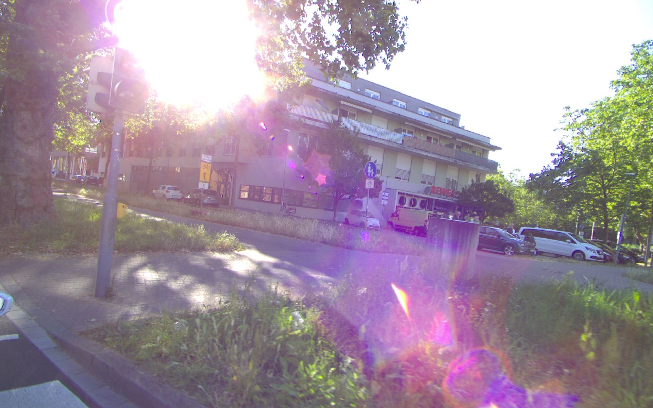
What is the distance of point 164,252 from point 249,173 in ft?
86.0

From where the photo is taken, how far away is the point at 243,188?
33918 millimetres

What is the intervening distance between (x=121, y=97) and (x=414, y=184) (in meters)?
35.0

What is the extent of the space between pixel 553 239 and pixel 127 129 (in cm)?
2639

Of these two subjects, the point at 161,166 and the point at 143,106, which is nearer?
the point at 143,106

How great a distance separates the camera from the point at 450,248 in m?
5.97

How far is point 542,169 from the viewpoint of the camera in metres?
30.1

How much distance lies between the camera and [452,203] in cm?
3975

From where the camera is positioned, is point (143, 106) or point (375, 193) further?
point (375, 193)

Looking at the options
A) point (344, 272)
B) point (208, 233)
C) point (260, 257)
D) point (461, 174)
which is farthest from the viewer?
point (461, 174)

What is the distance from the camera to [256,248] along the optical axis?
944 cm

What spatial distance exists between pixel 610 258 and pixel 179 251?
2766 cm

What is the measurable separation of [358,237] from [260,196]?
19803 millimetres

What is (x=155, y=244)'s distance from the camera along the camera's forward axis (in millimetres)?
7780

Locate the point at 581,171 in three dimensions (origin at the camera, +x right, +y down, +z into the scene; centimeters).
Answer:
(1929, -306, 2556)

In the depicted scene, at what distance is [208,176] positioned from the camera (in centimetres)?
1633

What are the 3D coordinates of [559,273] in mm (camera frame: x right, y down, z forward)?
(8839, 2210, 12830)

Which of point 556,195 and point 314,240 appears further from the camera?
point 556,195

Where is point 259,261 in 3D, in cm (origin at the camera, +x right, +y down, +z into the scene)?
(-157, 108, 774)

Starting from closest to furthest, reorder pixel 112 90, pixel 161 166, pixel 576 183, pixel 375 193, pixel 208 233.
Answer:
pixel 112 90 → pixel 208 233 → pixel 375 193 → pixel 576 183 → pixel 161 166

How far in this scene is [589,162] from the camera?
26.0 metres

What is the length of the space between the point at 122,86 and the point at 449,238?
5.37 metres

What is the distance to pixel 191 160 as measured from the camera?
41350 mm
